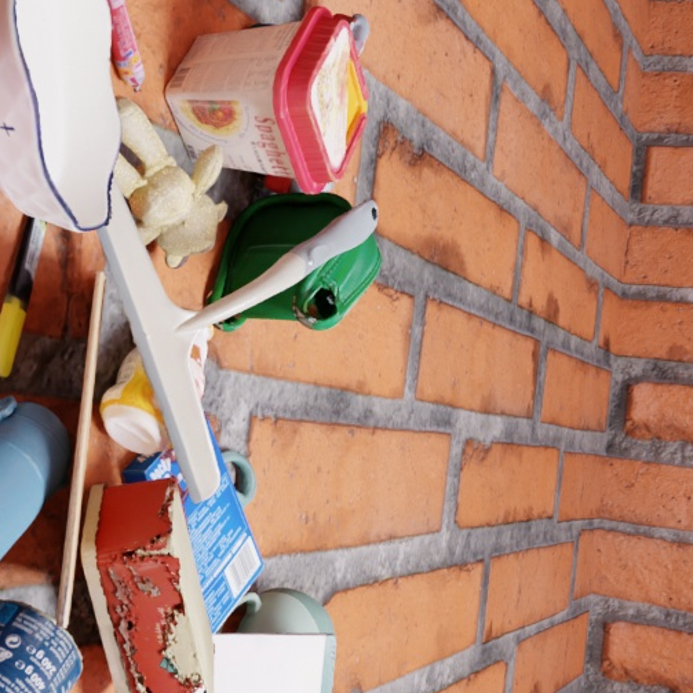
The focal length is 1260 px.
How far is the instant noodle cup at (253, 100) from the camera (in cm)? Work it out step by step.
Opposite edges: (164, 96), (367, 96)
Physical size ≈ 15.4 cm
Size in the image = 367 - 164 = 203 px
Depth = focal length * physical size / size in the image = 1260 * 15.4 / 203 = 95.6 cm
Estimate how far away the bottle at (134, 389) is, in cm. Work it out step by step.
Opposite edges: (207, 328), (128, 451)
Physical size ≈ 10.5 cm
Size in the image = sqrt((207 - 128)^2 + (451 - 328)^2) = 146 px
Depth = focal length * physical size / size in the image = 1260 * 10.5 / 146 = 90.6 cm
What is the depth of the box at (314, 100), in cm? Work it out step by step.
Opposite edges: (317, 6), (317, 193)
Physical size ≈ 16.4 cm
Size in the image = 193 - 6 = 187 px
Depth = focal length * physical size / size in the image = 1260 * 16.4 / 187 = 110.5 cm
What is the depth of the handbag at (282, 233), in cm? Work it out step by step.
Opposite edges: (219, 262), (382, 262)
Physical size ≈ 13.2 cm
Size in the image = 382 - 219 = 163 px
Depth = focal length * physical size / size in the image = 1260 * 13.2 / 163 = 102.0 cm
